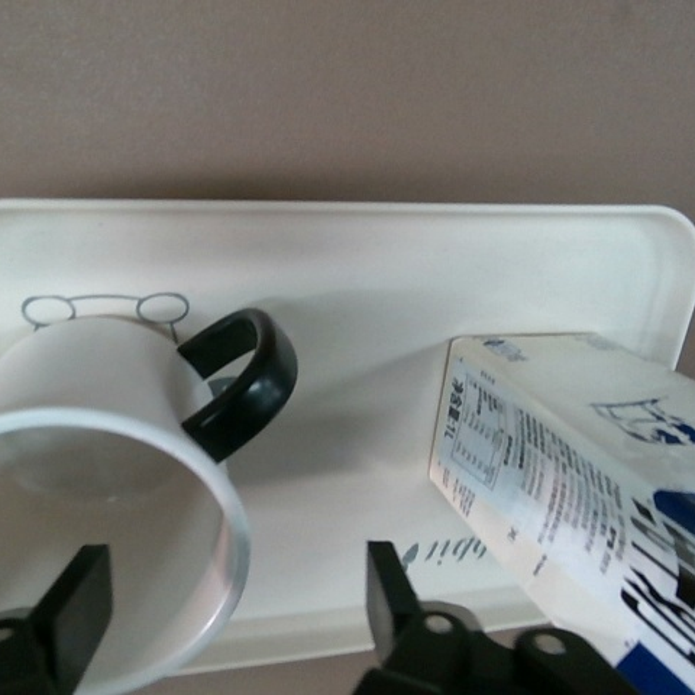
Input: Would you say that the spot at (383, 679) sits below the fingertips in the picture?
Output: Yes
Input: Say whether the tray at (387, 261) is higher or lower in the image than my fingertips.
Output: Higher
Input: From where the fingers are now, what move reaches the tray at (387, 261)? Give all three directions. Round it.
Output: Right by 2in, up by 4in, forward by 3in
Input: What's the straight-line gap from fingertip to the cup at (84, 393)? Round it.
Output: Approximately 3in
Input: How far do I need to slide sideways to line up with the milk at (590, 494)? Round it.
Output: Right by 4in
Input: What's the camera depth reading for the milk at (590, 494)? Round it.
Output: Approximately 7in
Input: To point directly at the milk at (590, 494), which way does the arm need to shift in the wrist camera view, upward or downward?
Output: Up
